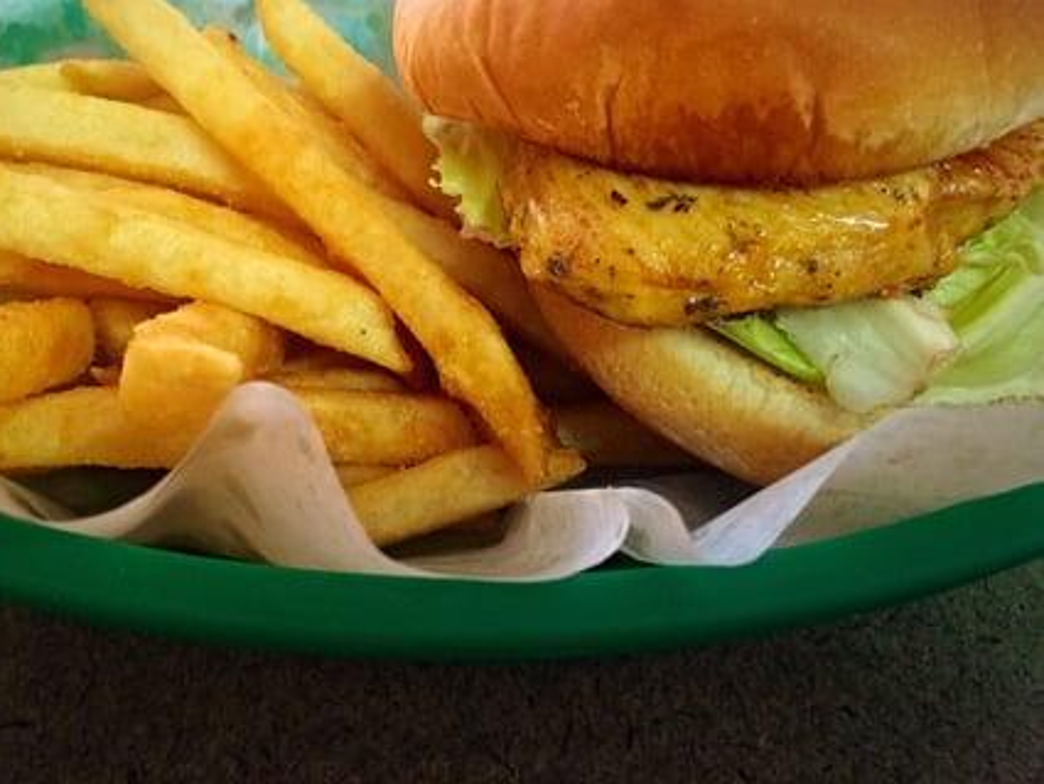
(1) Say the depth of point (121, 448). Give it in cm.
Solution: Looking through the camera, point (121, 448) is about 34.4 centimetres away.
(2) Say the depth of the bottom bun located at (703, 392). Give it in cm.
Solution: Looking through the camera, the bottom bun located at (703, 392) is about 35.2 centimetres away.
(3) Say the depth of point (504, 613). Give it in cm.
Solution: Looking through the camera, point (504, 613) is about 31.8 centimetres away.
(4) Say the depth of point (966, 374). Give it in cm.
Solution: Looking through the camera, point (966, 374) is about 35.5 centimetres away.
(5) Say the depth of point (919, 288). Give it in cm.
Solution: Looking through the camera, point (919, 288) is about 35.2 centimetres away.
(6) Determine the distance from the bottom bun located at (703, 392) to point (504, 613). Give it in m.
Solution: A string stretched from the bottom bun located at (703, 392) to point (504, 613) would measure 0.055 metres.
